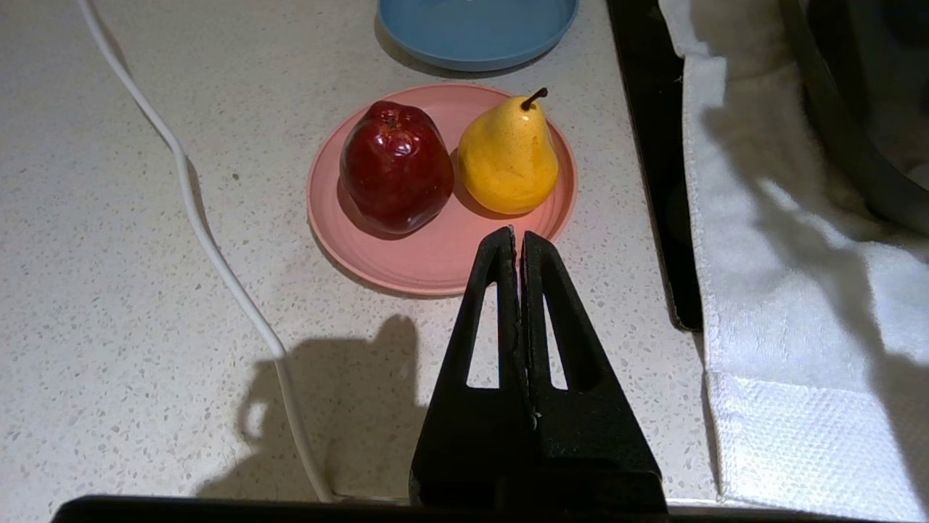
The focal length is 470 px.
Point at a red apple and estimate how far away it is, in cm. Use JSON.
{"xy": [395, 165], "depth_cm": 28.2}
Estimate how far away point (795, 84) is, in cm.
38.5
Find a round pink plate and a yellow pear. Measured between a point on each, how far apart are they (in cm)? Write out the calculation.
Round pink plate: pixel (435, 255), depth ≈ 33.4 cm
Yellow pear: pixel (509, 155), depth ≈ 31.4 cm
Gap across the image ≈ 8.2 cm
Depth gap = 33.4 − 31.4 = 2.0 cm
Total distance = √(gap across the image² + depth gap²) = √(8.2² + 2.0²) = 8.4 cm
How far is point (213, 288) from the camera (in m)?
0.330
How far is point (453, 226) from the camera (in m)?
0.344
